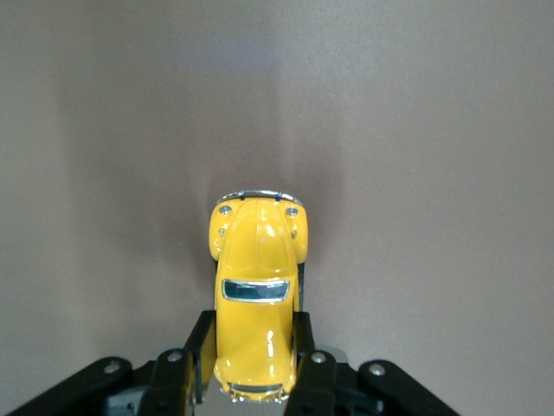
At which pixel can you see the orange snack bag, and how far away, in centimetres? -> Not in view
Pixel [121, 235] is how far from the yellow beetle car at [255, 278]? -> 7.9 centimeters
